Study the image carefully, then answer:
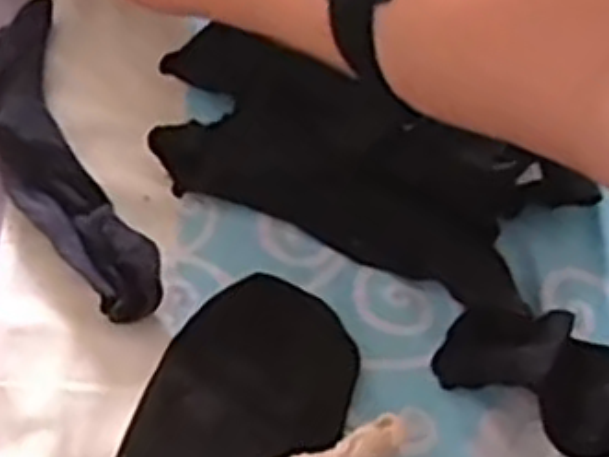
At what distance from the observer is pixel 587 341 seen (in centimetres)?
48.0

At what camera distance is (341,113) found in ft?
1.570

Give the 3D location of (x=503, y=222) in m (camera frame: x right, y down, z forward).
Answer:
(0.089, -0.003, 0.505)

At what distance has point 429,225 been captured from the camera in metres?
0.488

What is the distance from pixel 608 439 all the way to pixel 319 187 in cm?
16.1

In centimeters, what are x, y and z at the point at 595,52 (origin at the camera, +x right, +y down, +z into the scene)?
(8.8, -5.4, 34.1)

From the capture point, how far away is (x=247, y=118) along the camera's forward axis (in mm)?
493

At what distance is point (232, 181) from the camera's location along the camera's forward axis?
0.503 m

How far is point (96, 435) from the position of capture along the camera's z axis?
45.4cm

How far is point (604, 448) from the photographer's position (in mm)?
458

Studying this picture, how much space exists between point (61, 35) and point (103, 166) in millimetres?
78

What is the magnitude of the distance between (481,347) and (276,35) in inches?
6.09

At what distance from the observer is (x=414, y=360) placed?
480 mm

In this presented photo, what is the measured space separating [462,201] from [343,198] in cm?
5.6

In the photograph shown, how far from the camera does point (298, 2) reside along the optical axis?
1.411 feet

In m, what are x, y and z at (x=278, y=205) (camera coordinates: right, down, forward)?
(-0.012, -0.011, 0.503)
